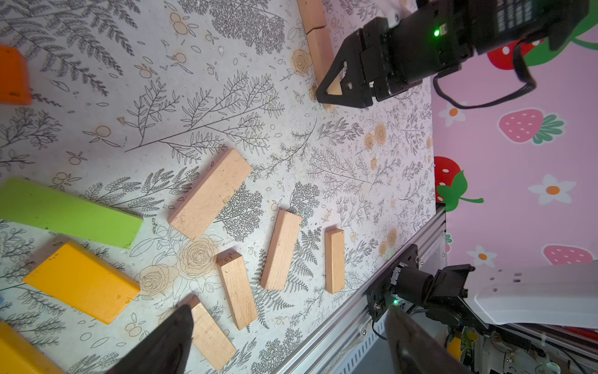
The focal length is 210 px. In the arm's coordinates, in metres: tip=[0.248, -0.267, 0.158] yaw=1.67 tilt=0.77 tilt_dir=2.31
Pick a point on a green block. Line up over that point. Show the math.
Green block: pixel (94, 220)
Spot straight below the gripper: (202, 243)
Gap right in the picture ≈ -0.077 m
Gap up in the picture ≈ 0.032 m
Picture right, in the arm's axes = (cos(yaw), sin(yaw)) = (cos(1.67), sin(1.67)) = (-0.099, 0.995)
Picture up, in the arm's axes = (-sin(yaw), cos(yaw)) = (-0.995, -0.099)
Move = gap right × picture right + gap up × picture up = -0.077 × (-0.099, 0.995) + 0.032 × (-0.995, -0.099) = (-0.024, -0.080) m
New position = tip + move = (0.248, -0.267) + (-0.024, -0.080) = (0.224, -0.347) m
Length of the move = √((-0.024)² + (-0.080)²) = 0.084 m
Lined up before the move (within 0.02 m)? 0.084 ≥ 0.02, so no
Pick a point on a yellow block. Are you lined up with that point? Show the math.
Yellow block: pixel (75, 277)
Spot straight below the gripper: (202, 243)
Gap right in the picture ≈ -0.089 m
Gap up in the picture ≈ -0.005 m
Picture right, in the arm's axes = (cos(yaw), sin(yaw)) = (cos(1.67), sin(1.67)) = (-0.099, 0.995)
Picture up, in the arm's axes = (-sin(yaw), cos(yaw)) = (-0.995, -0.099)
Move = gap right × picture right + gap up × picture up = -0.089 × (-0.099, 0.995) + (-0.005) × (-0.995, -0.099) = (0.014, -0.088) m
New position = tip + move = (0.248, -0.267) + (0.014, -0.088) = (0.262, -0.355) m
Length of the move = √(0.014² + (-0.088)²) = 0.089 m
Lined up (within 0.02 m)? 0.089 ≥ 0.02, so no
